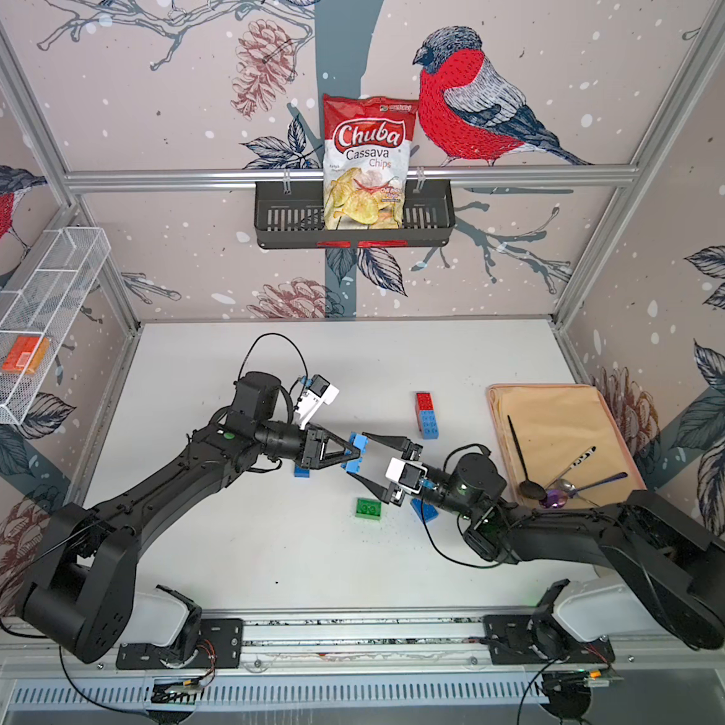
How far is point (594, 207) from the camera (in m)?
1.047
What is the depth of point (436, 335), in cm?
121.0
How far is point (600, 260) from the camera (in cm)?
110.2
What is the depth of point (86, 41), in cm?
78.0
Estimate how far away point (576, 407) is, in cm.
104.5
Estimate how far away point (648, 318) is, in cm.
94.2
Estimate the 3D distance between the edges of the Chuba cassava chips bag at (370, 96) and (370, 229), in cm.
24.6
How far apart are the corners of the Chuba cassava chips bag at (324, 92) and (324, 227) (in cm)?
24.8
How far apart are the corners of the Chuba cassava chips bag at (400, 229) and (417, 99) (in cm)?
24.0
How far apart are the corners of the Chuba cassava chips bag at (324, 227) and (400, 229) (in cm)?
15.4
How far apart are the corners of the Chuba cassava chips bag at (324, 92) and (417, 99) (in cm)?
17.7
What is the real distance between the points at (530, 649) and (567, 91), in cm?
99.6
